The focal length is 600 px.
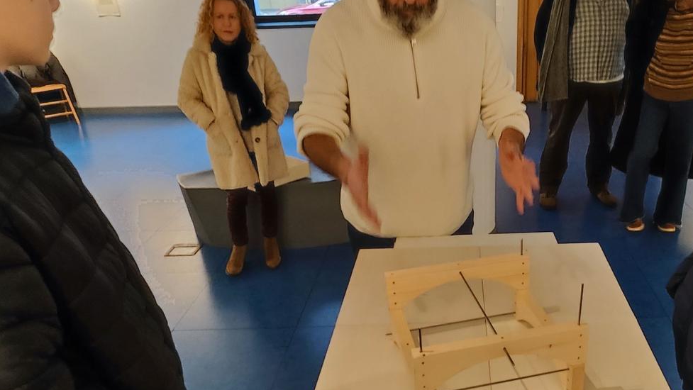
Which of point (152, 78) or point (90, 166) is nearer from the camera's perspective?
point (90, 166)

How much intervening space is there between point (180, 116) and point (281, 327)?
16.1ft

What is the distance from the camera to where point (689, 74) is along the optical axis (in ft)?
10.1

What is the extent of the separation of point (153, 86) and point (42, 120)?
262 inches

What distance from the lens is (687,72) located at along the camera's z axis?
3.07 meters

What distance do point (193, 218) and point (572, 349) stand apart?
125 inches

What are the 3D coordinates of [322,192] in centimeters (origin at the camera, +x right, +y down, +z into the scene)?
(-11, 0, 365)

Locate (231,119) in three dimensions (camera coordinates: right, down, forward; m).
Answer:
(-0.55, -0.37, 3.38)

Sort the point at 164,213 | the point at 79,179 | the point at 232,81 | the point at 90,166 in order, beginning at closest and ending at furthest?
the point at 79,179 < the point at 232,81 < the point at 164,213 < the point at 90,166

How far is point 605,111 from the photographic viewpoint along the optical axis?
3781mm

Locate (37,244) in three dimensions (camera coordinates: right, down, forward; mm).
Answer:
(-407, 75, 925)

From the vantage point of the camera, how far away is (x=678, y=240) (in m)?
3.33

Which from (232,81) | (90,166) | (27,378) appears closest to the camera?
(27,378)

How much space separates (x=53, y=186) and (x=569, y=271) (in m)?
1.12

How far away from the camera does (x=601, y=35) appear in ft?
11.7

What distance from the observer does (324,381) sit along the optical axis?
119 cm

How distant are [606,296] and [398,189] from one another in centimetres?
73

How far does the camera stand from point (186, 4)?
7038 millimetres

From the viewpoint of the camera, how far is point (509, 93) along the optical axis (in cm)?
180

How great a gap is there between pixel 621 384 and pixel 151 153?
5.57 m

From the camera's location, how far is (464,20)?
1.77 m

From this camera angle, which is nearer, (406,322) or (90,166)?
(406,322)

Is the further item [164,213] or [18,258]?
[164,213]
